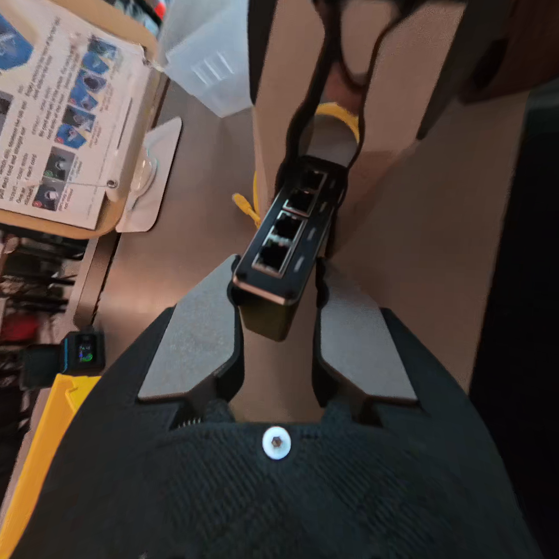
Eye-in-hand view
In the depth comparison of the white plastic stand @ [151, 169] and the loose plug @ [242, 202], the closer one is the loose plug.
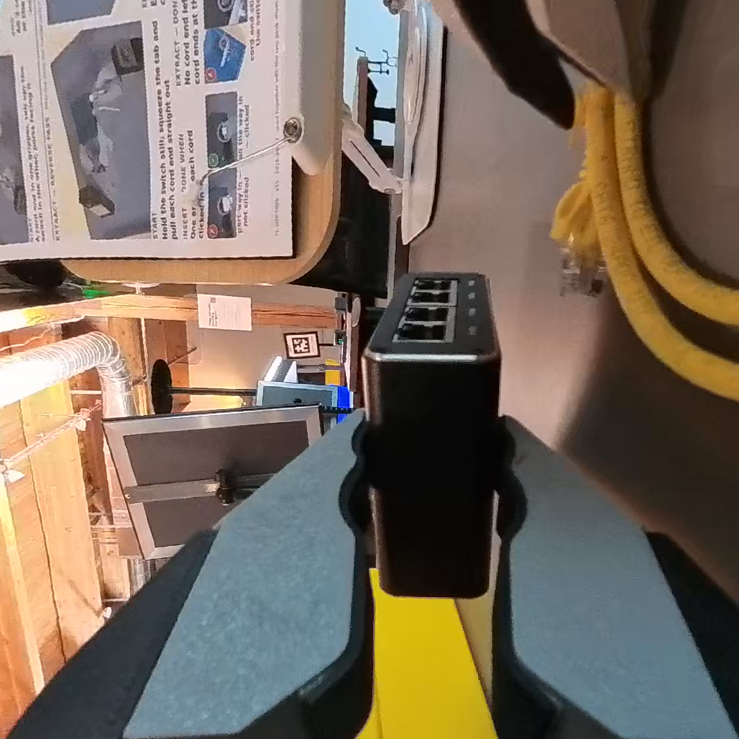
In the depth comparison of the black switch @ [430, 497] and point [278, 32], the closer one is the black switch @ [430, 497].
